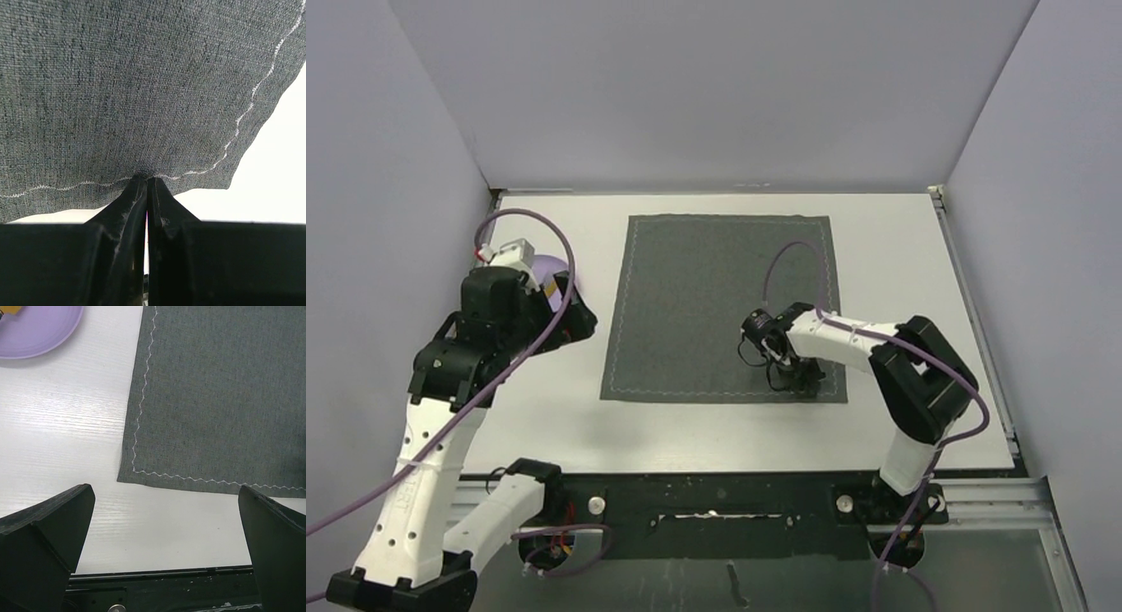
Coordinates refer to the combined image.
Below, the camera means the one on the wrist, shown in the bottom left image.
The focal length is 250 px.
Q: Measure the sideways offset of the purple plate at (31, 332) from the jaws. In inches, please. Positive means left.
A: +7.4
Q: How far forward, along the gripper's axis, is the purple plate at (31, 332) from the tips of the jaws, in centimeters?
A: 25.7
